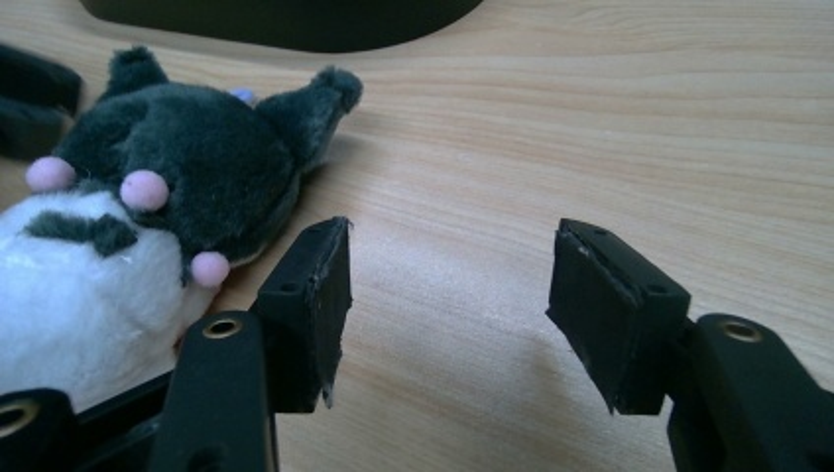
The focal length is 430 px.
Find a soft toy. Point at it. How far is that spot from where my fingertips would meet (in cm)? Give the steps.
Where the fingertips would meet: at (450, 260), depth ≈ 11.2 cm
Soft toy: at (158, 207), depth ≈ 10.9 cm
Ahead = object depth - fingertip depth = 10.9 - 11.2 = -0.3 cm
Right of the fingertips ≈ -7.5 cm
Down from the fingertips ≈ -1.4 cm
Total distance = √(ahead² + right² + down²) = √((-0.3)² + (-7.5)² + (-1.4)²) = 7.6 cm
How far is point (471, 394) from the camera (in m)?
0.112
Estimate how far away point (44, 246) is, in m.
0.093
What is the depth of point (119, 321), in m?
0.097
